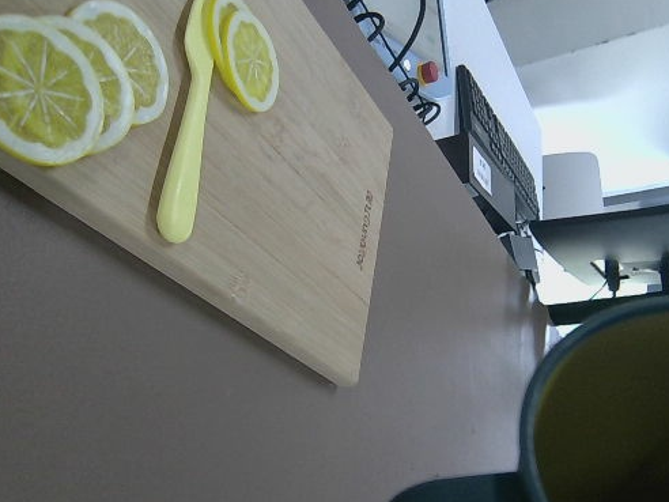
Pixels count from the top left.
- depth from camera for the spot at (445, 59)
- 980 mm from the camera.
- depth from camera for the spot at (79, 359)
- 283 mm from the camera.
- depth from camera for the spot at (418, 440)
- 562 mm from the camera.
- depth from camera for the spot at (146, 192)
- 308 mm from the camera.
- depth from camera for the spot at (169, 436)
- 320 mm from the camera.
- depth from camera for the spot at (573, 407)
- 136 mm from the camera.
